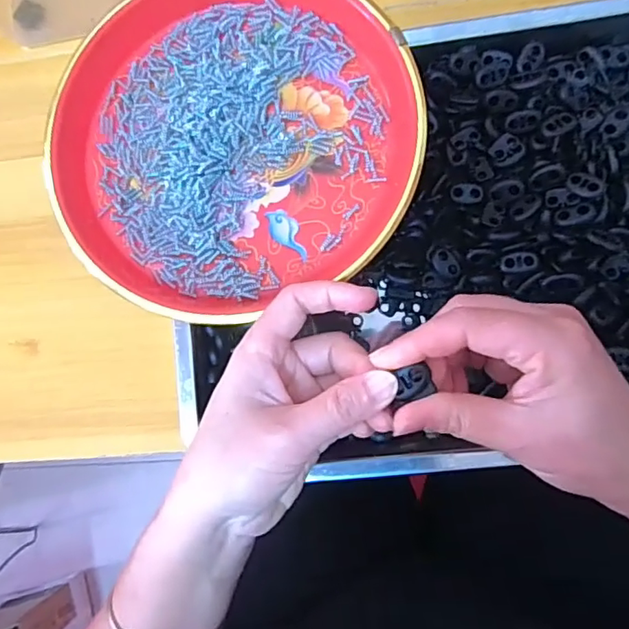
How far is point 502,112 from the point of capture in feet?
1.098

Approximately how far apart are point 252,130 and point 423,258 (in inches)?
5.33

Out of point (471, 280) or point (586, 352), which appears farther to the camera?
point (471, 280)

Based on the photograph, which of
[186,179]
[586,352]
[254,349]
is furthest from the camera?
[186,179]

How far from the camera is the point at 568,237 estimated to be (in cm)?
31.9

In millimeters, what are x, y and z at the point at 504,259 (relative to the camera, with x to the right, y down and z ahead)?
(114, -34, 331)

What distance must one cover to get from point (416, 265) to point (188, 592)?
22.4 centimetres

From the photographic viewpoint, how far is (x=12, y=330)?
1.199 feet

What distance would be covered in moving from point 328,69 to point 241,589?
1.120 ft

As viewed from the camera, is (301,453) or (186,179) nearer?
(301,453)

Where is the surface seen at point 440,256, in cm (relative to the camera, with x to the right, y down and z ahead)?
(7.9, -3.7, 34.1)

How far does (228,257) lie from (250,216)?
29 millimetres

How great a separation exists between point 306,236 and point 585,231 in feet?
0.529

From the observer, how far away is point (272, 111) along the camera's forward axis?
32.7 cm

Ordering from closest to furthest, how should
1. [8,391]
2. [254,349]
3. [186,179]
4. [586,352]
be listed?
[586,352] → [254,349] → [186,179] → [8,391]

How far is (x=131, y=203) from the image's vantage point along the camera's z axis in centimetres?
32.7

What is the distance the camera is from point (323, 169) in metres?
0.322

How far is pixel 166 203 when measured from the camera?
0.321 meters

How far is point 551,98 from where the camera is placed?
33.1 cm

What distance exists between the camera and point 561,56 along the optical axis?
35.8 centimetres

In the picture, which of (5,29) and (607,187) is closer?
(607,187)

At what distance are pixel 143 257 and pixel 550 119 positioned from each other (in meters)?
0.262

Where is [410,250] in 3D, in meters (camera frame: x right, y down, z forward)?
(0.061, -0.042, 0.346)
